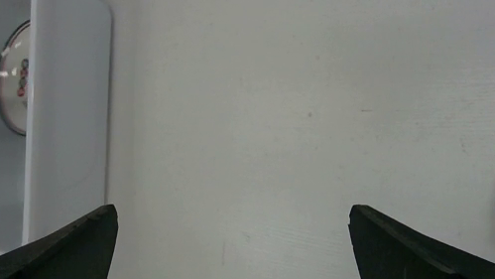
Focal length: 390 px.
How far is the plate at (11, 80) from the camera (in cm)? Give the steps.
Real span ≈ 18.6 cm
Opposite edges: (9, 129), (14, 29)
Apparent span = √((14 - 9)² + (129 - 29)²) = 100 px
Distance from the camera = focal length · real span / apparent span = 390 · 18.6 / 100 = 72.5 cm
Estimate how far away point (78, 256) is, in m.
0.113
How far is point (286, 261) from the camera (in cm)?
44.9
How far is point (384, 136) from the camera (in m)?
0.391
